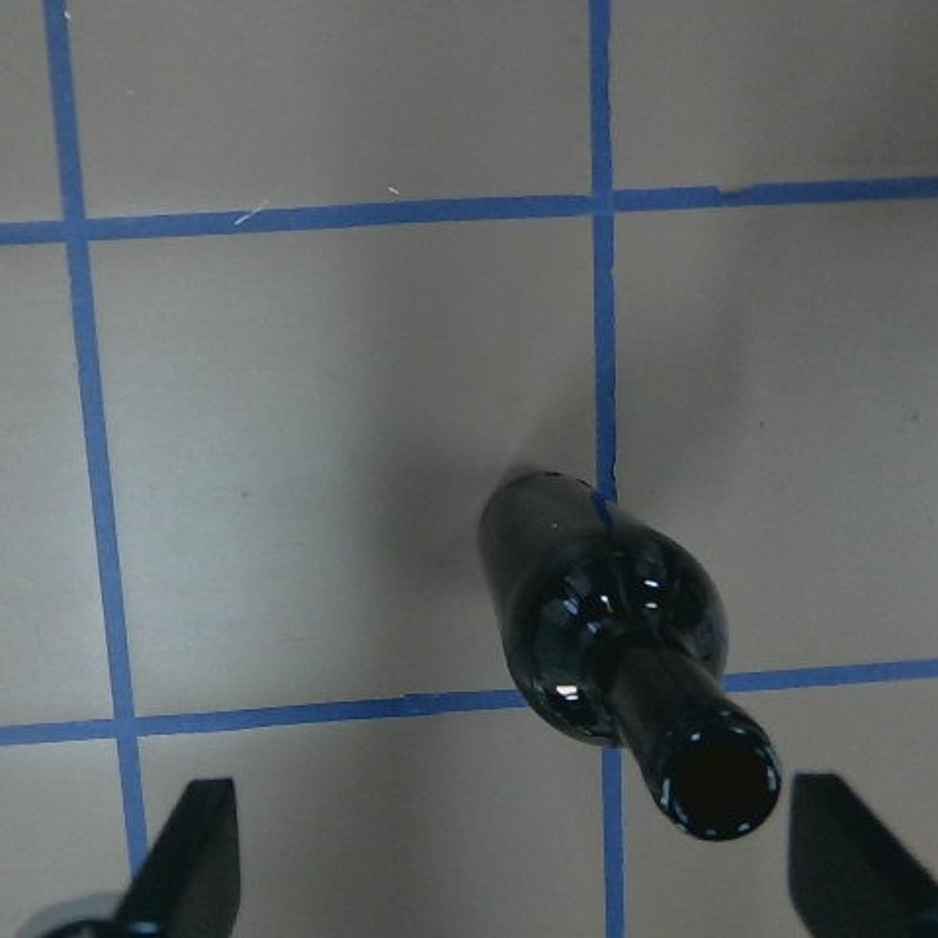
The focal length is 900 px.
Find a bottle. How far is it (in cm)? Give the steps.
Pixel: (612, 620)
Opposite edges: (566, 734), (701, 567)
Size in the image = √((701 − 566)² + (734 − 567)²) = 215 px
Real size ≈ 6.9 cm
Distance = focal length × real size / size in the image = 900 × 6.9 / 215 = 28.9 cm
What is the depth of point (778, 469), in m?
0.443
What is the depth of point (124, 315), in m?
0.417
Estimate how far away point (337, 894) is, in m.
0.466
